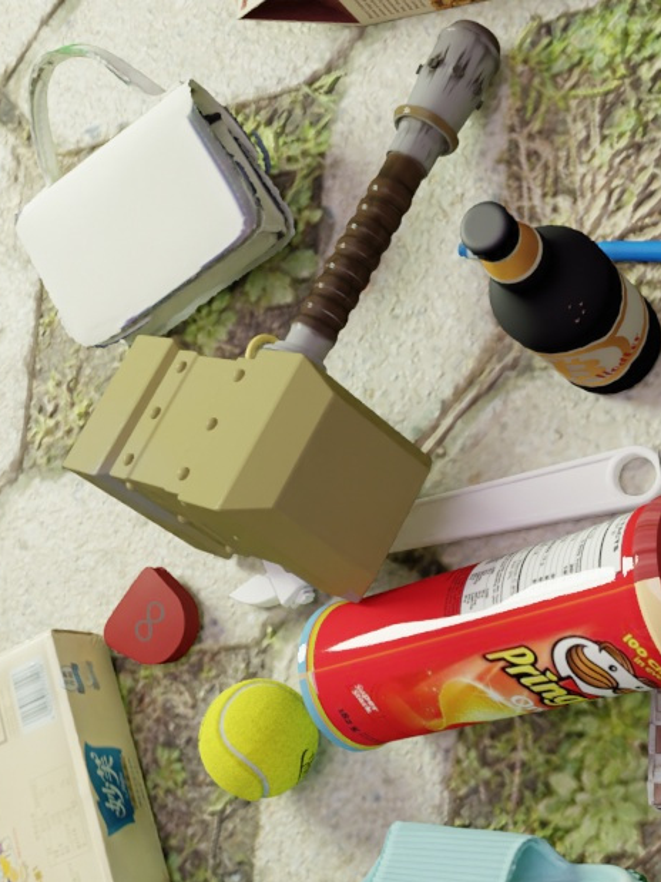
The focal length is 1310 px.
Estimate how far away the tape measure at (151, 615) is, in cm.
79.0
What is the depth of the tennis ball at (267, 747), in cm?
72.1
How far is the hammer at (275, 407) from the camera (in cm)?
71.4
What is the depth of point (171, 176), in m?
0.77
